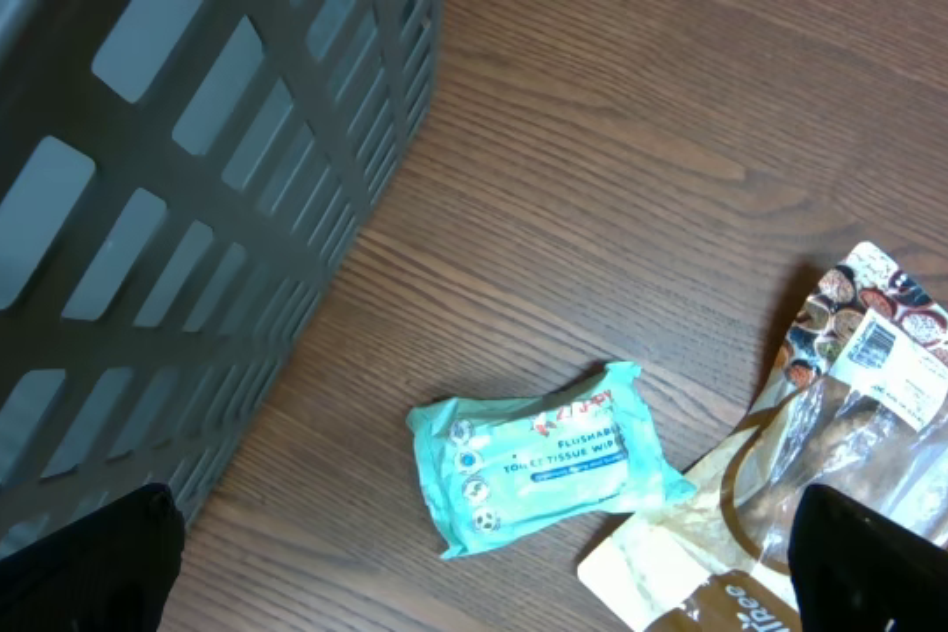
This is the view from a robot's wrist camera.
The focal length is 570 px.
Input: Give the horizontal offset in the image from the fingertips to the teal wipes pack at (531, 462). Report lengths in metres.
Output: right 0.034m
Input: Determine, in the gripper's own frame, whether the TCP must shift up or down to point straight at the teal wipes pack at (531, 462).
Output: down
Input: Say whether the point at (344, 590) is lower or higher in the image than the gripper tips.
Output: lower
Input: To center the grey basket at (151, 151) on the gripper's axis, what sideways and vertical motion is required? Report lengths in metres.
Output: left 0.058m / up 0.053m
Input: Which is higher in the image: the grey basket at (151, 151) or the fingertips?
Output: the grey basket at (151, 151)
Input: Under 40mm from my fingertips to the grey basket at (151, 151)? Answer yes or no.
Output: no
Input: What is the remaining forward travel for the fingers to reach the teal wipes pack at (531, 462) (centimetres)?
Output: 14.6cm
